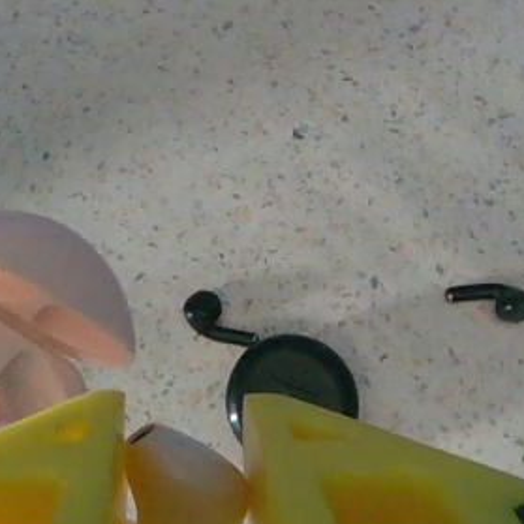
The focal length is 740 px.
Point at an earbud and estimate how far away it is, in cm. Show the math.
Pixel: (203, 307)
Edge pixels: (191, 296), (235, 345)
Apparent size = √((235 - 191)² + (345 - 296)²) = 66 px
Real size ≈ 2.6 cm
Depth = focal length × real size / apparent size = 740 × 2.6 / 66 = 29.2 cm
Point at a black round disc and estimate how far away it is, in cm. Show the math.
Pixel: (288, 365)
Edge pixels: (225, 394), (351, 370)
Apparent size = √((351 - 225)² + (394 - 370)²) = 128 px
Real size ≈ 4.8 cm
Depth = focal length × real size / apparent size = 740 × 4.8 / 128 = 27.8 cm
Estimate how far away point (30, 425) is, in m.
0.080
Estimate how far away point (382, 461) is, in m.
0.071
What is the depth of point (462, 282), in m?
0.292
